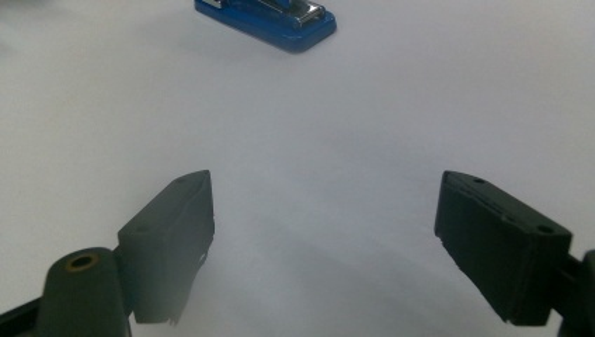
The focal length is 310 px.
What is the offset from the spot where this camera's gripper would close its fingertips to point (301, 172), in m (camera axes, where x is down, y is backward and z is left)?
(-0.005, -0.044, 0.007)

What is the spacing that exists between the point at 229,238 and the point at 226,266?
0.013 metres

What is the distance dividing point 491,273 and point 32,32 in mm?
369

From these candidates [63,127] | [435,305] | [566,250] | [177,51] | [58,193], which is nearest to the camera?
[566,250]

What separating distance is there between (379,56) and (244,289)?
0.564 ft

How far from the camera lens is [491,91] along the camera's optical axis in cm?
18.1

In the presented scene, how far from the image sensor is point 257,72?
0.209 meters

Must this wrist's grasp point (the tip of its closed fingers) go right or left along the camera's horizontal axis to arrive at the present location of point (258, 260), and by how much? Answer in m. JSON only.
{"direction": "left", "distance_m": 0.025}

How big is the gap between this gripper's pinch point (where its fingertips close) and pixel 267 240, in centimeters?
4.0

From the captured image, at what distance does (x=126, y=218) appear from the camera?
0.146m

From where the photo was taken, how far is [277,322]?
0.115m

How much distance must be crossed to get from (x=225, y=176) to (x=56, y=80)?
0.166 meters

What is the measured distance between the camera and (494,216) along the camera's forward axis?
2.79 inches

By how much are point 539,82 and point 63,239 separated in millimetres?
273

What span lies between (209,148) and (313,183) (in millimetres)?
63

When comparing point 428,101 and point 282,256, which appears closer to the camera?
point 282,256

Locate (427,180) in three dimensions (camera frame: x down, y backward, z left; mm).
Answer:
(6, -147, -63)

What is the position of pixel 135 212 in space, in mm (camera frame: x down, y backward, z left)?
(22, -147, 78)

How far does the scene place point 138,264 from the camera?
0.208 ft

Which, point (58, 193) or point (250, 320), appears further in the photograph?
point (58, 193)

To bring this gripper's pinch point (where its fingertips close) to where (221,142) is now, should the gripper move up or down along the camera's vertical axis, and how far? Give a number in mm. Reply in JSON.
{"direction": "up", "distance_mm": 21}

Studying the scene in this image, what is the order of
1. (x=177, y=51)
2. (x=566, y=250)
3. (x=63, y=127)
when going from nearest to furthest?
1. (x=566, y=250)
2. (x=63, y=127)
3. (x=177, y=51)

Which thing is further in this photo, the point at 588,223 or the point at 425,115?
the point at 425,115

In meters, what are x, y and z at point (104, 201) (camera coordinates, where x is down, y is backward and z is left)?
(0.017, -0.153, 0.097)

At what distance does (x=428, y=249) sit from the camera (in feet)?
0.417

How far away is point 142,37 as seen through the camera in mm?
249

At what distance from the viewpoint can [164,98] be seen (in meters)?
0.199
